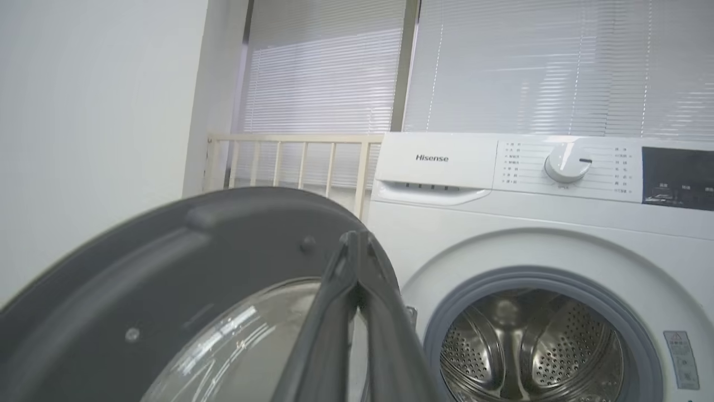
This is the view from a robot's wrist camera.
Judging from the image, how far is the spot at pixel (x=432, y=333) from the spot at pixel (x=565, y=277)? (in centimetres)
21.7 centimetres.
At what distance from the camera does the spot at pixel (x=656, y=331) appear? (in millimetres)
338 millimetres.
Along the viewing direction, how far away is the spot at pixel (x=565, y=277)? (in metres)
0.381 metres.
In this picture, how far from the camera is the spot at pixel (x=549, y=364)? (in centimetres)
44.8 centimetres.
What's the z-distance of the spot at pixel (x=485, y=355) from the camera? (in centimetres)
48.9 centimetres.
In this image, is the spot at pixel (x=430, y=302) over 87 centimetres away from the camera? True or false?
False.
